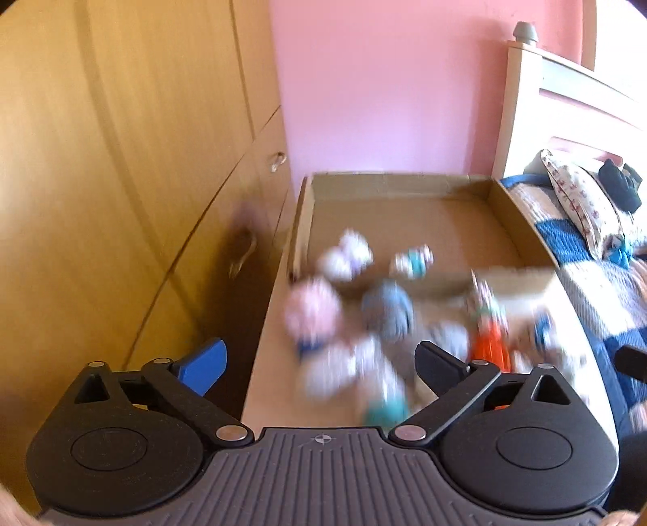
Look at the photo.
the point at x=308, y=48/the point at x=360, y=266 farther from lens	the point at x=308, y=48
the point at x=275, y=230/the point at x=478, y=164 farther from lens	the point at x=478, y=164
the point at x=354, y=19/the point at x=568, y=306 farther from lens	the point at x=354, y=19
